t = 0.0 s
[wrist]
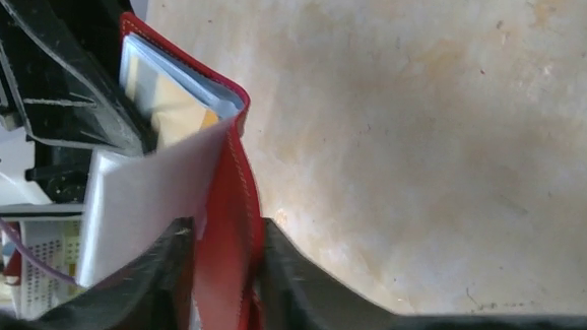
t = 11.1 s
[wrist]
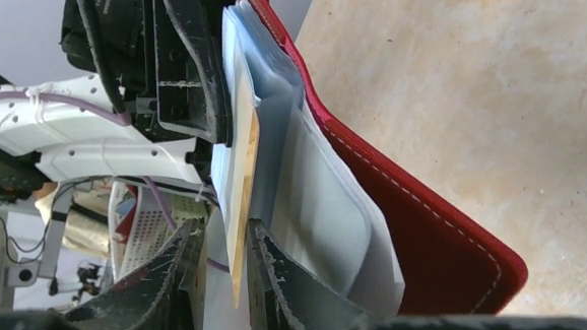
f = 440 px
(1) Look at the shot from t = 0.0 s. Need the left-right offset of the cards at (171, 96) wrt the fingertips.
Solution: 2.4 centimetres to the left, roughly.
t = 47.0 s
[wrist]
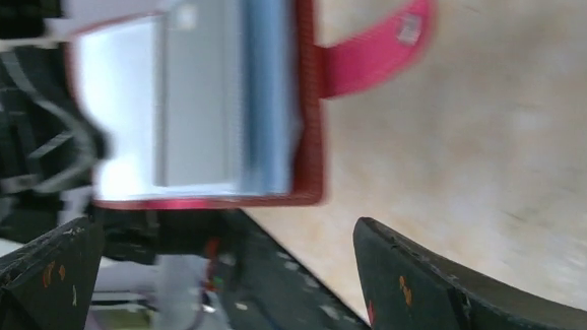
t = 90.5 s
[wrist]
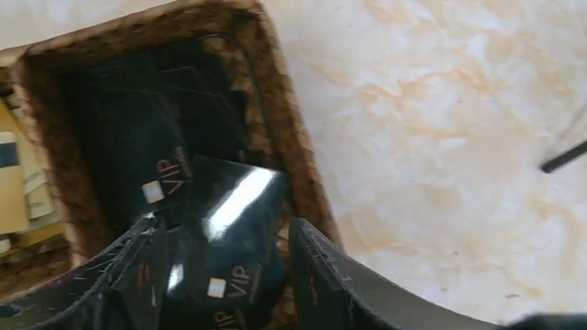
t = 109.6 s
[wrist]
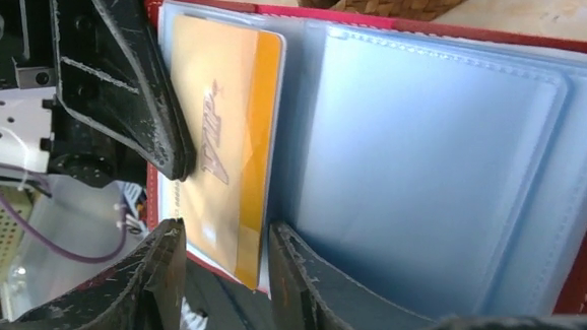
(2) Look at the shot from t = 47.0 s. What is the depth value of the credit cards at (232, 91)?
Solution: It's 18.4 centimetres away.
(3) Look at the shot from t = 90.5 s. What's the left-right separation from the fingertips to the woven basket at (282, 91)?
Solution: Should be 2.5 centimetres to the right.
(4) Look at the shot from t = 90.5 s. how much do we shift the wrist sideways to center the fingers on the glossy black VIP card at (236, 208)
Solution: About 0.4 centimetres to the right.
